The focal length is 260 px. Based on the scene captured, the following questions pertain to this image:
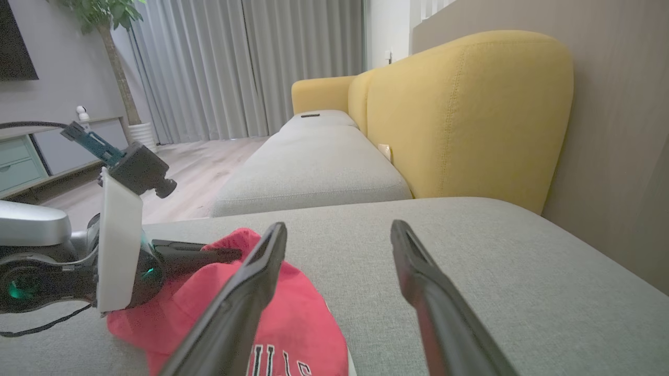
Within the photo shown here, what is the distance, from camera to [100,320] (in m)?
0.256

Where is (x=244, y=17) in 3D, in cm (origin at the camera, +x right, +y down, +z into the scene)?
(-114.1, -241.9, 317.6)

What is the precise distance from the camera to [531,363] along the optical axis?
19.9 centimetres

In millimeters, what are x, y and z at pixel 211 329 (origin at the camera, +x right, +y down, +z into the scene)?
(-31, 30, 63)

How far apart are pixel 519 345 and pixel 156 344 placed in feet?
1.009

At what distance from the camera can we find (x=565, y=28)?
0.566 metres

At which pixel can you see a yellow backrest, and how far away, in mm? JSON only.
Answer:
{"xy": [459, 104], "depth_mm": 544}

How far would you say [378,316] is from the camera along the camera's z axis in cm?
24.5

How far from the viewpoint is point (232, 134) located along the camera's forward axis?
3.786 m

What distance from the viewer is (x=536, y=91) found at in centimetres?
52.2

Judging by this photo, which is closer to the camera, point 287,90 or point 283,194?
point 283,194

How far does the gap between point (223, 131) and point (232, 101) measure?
45.4 centimetres

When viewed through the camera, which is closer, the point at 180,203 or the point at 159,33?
the point at 180,203

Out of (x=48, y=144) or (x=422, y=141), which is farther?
(x=48, y=144)

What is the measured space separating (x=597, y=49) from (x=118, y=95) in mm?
4005

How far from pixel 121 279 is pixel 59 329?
151 millimetres

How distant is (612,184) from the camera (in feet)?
1.641

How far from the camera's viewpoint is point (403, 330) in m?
0.231
